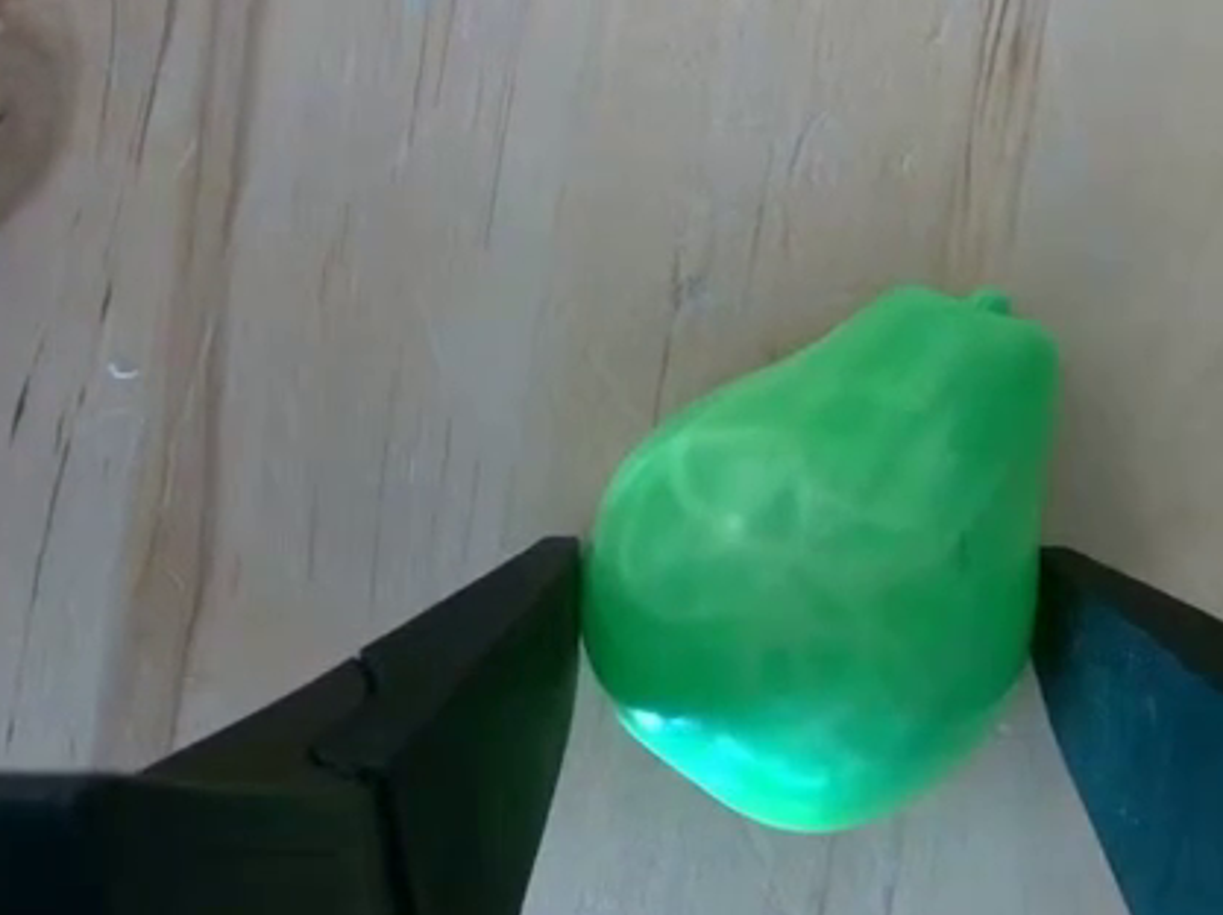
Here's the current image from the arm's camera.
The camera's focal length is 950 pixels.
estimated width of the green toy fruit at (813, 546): 4.4 centimeters.
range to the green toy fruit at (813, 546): 8.8 centimeters.
